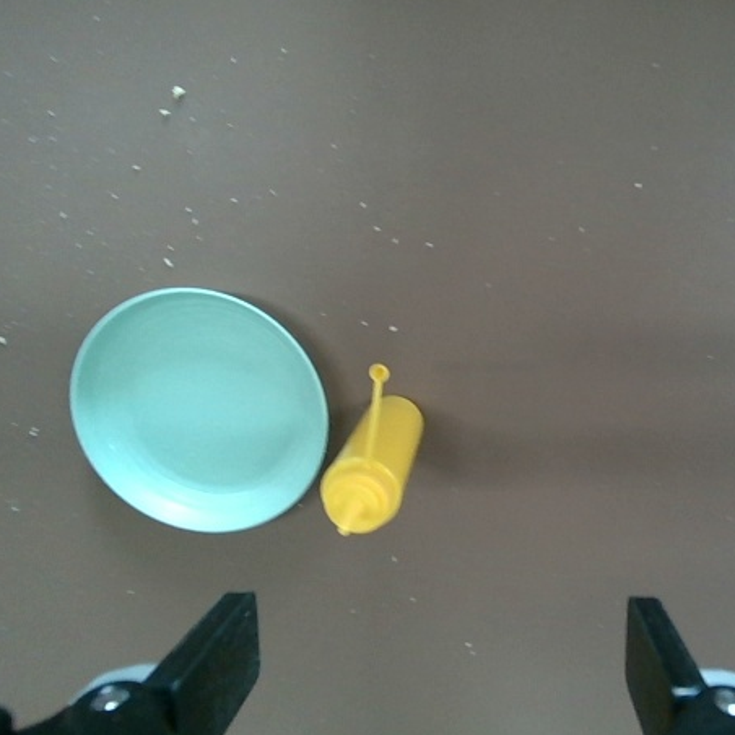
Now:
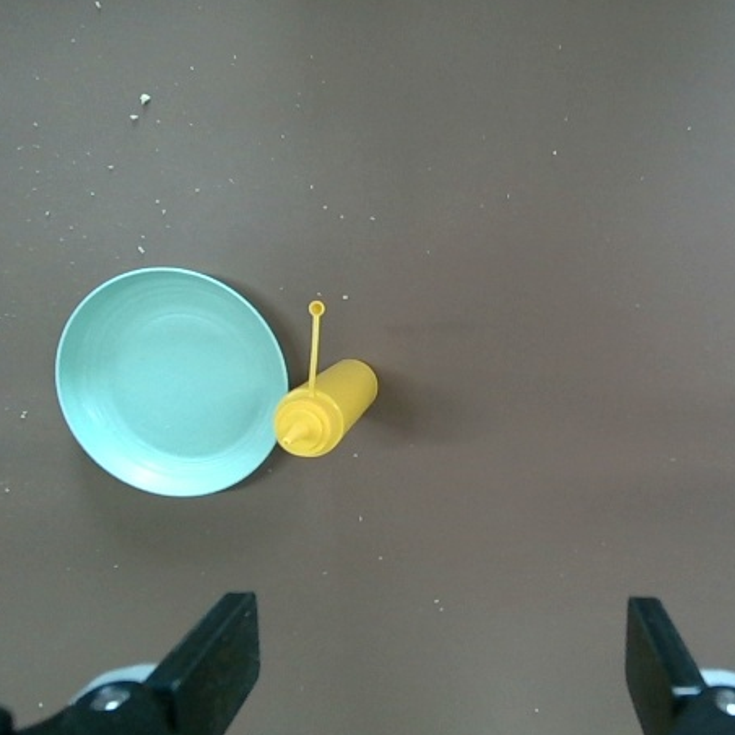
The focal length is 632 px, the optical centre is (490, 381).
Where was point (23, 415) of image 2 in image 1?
[33, 433]
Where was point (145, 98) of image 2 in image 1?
[178, 91]
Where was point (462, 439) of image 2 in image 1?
[509, 485]
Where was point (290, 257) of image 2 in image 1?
[334, 281]
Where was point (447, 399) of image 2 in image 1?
[497, 442]
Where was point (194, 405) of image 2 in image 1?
[221, 434]
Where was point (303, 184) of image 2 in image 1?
[353, 201]
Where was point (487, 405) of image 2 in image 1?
[538, 452]
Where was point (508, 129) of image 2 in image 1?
[588, 154]
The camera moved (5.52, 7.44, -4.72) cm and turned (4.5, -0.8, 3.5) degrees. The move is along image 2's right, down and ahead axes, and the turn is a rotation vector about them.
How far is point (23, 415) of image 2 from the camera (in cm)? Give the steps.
In image 1: (33, 433)
Lens distortion: small
Corrected for the turn = (33, 433) rotated by (-4.5, 0.8, -3.5) degrees = (47, 510)
Shift in y = 510 - 415 = 95 px
Pixels from centre = 510 - 381 = 129 px
Depth = (focal length × move down - pixels from centre × move ahead) / shift = (632 × 7.44 - 129 × (-4.72)) / 95 = (4702.08 - (-608.88)) / 95 = 5310.96 / 95 = 55.9 cm
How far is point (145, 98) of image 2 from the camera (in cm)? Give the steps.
In image 1: (178, 91)
Lens distortion: small
Corrected for the turn = (178, 91) rotated by (-4.5, 0.8, -3.5) degrees = (183, 169)
Shift in y = 169 - 98 = 71 px
Pixels from centre = 169 - 381 = -212 px
Depth = (focal length × move down - pixels from centre × move ahead) / shift = (632 × 7.44 - (-212) × (-4.72)) / 71 = (4702.08 - 1000.64) / 71 = 3701.44 / 71 = 52.1 cm
